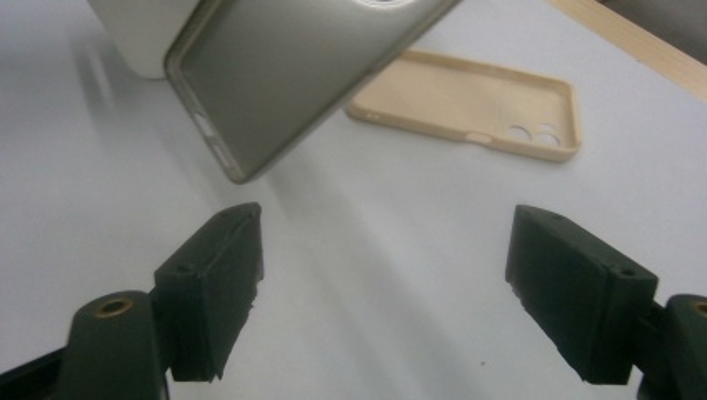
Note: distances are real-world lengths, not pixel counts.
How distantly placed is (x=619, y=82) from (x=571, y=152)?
0.351ft

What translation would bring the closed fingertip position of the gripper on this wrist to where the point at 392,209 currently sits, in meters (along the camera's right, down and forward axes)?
(0.015, -0.001, 0.110)

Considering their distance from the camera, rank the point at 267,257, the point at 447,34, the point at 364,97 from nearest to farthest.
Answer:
the point at 267,257 → the point at 364,97 → the point at 447,34

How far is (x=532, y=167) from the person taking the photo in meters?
0.244

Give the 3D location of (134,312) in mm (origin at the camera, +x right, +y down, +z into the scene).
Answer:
(-38, 20, 63)

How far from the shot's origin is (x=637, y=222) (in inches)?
8.74

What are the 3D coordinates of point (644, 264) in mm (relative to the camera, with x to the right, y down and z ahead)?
(168, 37, 207)

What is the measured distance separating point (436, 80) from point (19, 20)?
1.139 ft

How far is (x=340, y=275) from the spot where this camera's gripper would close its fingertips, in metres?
0.095

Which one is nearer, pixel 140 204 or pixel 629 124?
pixel 140 204

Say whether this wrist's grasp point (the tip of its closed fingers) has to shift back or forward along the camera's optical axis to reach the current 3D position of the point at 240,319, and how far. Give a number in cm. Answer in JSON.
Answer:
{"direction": "back", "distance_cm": 2.8}

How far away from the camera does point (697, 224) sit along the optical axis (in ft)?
0.728

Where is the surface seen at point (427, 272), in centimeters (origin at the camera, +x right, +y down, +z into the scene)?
(4.2, 4.1, 20.2)

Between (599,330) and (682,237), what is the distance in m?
0.212

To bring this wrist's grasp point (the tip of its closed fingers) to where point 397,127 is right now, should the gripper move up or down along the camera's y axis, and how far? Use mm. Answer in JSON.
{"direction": "up", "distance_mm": 58}

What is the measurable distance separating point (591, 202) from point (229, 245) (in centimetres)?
23.4

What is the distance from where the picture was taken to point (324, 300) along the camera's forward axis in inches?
7.56

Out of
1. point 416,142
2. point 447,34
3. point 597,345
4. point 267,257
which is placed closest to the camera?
point 597,345

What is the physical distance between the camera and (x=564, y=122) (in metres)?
0.265

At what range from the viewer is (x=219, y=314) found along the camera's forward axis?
73mm

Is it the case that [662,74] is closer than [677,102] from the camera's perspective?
No

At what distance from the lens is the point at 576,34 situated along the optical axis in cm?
32.5

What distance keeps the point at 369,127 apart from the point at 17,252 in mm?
220

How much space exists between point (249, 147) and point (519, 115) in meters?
0.200

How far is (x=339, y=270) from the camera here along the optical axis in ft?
0.658

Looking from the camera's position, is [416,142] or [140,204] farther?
[416,142]

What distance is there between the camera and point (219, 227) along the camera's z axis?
85 mm
